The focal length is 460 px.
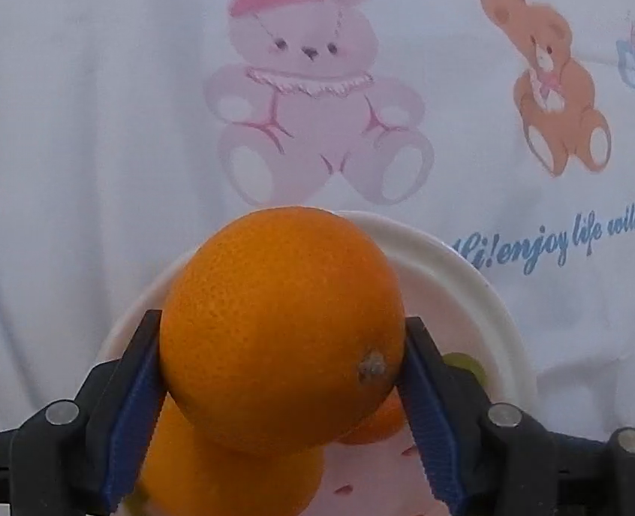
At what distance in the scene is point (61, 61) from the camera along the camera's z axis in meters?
0.161

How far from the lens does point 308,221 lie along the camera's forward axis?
0.102 metres

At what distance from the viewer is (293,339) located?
86 millimetres

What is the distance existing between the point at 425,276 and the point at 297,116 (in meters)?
0.093

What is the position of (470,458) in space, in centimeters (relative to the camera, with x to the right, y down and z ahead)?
(2.7, 3.5, 7.1)

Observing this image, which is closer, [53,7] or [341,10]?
[53,7]

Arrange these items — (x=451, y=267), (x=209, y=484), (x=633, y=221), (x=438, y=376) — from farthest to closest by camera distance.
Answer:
(x=633, y=221)
(x=451, y=267)
(x=209, y=484)
(x=438, y=376)

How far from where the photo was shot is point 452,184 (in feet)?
0.743

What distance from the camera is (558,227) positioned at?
0.245 meters

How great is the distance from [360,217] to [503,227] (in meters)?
0.091

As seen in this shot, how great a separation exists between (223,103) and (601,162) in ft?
0.814

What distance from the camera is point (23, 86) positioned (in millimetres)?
154

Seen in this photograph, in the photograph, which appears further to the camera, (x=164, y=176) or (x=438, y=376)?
(x=164, y=176)

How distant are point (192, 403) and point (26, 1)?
7.44 inches

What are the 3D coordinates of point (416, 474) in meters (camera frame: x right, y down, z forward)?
(0.048, 0.104, 0.201)

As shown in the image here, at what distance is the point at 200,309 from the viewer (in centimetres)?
9.0

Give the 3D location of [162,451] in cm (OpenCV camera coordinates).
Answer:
(-4.5, 6.0, 12.6)

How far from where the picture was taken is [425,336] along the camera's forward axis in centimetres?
10.7

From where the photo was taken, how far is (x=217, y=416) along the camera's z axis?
0.091 m

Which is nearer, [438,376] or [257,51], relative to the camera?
[438,376]

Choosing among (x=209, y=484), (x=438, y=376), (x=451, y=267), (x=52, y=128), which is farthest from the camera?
(x=451, y=267)

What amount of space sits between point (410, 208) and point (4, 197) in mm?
179

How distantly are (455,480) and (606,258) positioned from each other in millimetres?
249
